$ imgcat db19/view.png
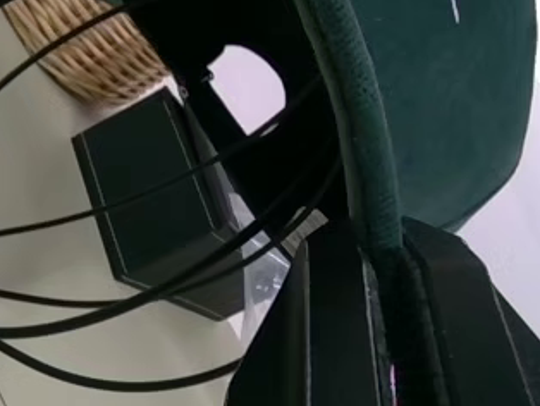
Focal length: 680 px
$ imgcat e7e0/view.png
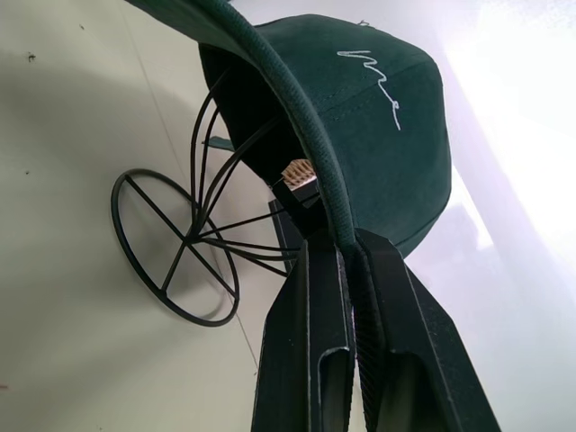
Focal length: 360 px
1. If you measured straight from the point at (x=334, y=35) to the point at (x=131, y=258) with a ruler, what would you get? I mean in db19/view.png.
It's about 38.0 cm.
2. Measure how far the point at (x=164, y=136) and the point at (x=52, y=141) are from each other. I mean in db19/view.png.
Roughly 9.1 cm.
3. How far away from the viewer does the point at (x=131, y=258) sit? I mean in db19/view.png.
Close to 44.6 cm.
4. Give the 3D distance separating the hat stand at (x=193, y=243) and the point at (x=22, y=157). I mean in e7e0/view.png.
Around 13.5 cm.
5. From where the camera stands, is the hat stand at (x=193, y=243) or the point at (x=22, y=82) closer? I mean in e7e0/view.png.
The point at (x=22, y=82) is the nearer one.
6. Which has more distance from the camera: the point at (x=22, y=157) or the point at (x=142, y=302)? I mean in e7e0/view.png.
The more distant is the point at (x=142, y=302).
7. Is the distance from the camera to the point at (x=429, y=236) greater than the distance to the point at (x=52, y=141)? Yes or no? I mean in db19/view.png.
No
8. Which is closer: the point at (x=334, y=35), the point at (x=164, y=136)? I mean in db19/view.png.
The point at (x=334, y=35) is nearer the lens.
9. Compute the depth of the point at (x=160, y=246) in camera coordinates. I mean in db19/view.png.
It's 44.1 cm away.
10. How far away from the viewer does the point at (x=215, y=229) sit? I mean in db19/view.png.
It's about 43.5 cm away.
